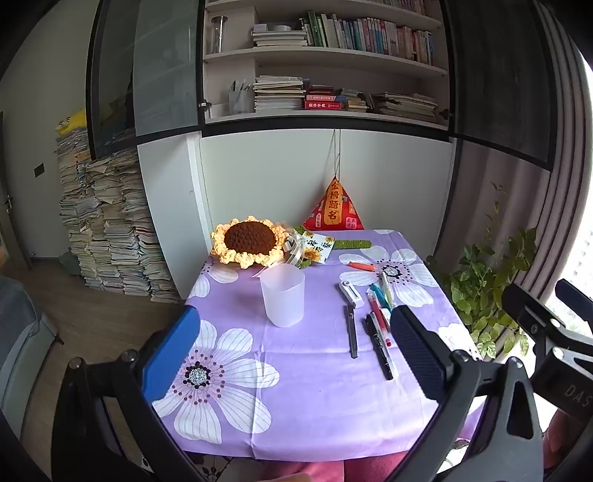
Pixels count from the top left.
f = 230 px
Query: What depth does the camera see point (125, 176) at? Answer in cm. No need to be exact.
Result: 78 centimetres
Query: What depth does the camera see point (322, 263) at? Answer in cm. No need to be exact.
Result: 57 centimetres
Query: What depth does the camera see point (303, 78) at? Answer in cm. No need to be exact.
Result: 88 centimetres
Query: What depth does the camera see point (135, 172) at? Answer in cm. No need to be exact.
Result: 77 centimetres
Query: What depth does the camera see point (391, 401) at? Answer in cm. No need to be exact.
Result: 26 centimetres
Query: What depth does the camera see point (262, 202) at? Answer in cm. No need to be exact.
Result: 87 centimetres
